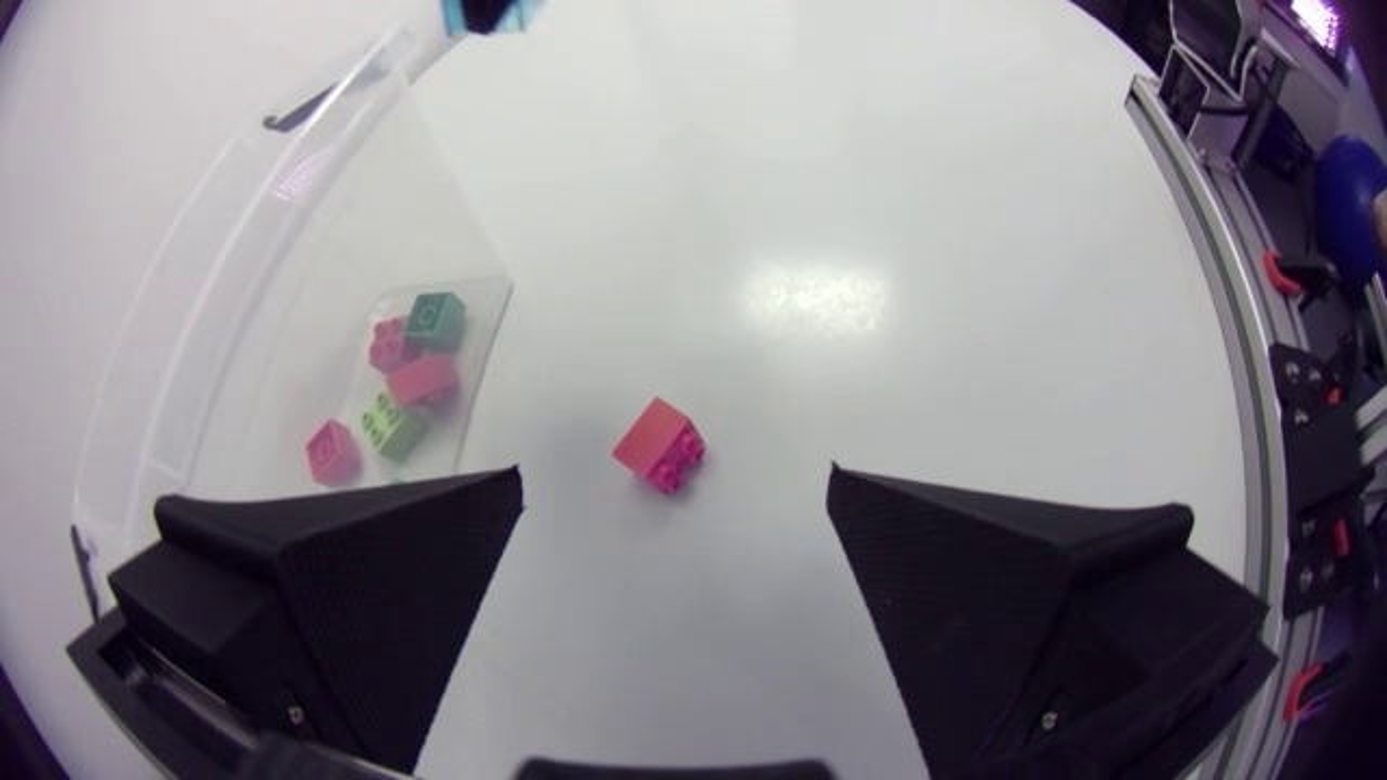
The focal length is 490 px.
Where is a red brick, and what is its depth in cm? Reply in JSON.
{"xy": [662, 447], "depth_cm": 19.9}
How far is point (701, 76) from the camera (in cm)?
37.6
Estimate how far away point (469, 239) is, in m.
0.257
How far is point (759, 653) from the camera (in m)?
0.177
